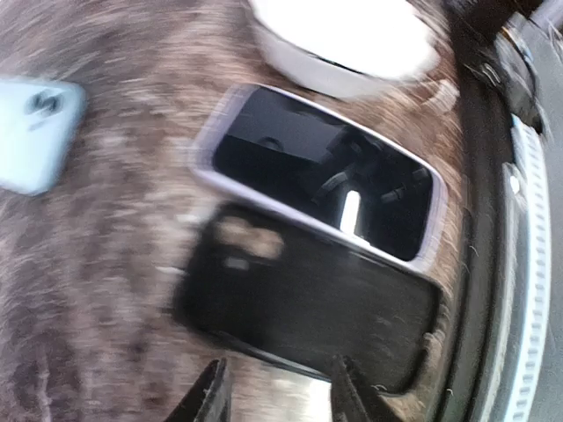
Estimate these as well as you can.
Q: How deep is the phone at column 41, row 112 relative to the fingertips, in the gripper's pointing direction?
A: 4.0 inches
Q: The gripper should point straight at the phone at column 41, row 112. How far must it move in each in-plane direction?
A: 6.2 inches to the left; 3.4 inches up
